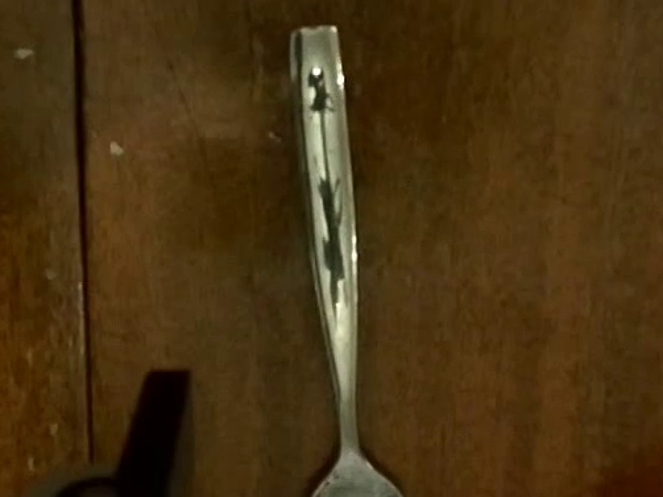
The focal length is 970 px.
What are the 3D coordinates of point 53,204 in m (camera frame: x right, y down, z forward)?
(-0.090, -0.014, 0.308)

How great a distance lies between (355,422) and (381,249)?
58mm

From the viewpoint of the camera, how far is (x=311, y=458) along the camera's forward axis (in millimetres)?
330

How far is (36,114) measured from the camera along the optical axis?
30.2cm

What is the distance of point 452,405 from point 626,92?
11.5 cm

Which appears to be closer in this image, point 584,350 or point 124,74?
point 124,74

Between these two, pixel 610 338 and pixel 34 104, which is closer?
pixel 34 104

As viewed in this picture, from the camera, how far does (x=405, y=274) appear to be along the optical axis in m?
0.320

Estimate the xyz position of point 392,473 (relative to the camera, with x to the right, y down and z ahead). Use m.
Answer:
(0.021, 0.078, 0.333)

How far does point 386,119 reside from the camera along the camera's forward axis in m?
0.310

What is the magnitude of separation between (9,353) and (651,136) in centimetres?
22.0

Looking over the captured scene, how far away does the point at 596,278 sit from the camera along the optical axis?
1.063 ft

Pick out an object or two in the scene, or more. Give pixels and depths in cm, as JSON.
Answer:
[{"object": "spoon", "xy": [342, 313], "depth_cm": 31.3}]

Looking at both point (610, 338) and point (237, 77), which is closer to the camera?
point (237, 77)

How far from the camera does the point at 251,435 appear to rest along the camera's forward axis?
0.327 metres

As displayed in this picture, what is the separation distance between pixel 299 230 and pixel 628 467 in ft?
0.462

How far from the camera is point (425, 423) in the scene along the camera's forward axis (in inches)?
13.00

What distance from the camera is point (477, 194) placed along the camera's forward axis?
0.316m
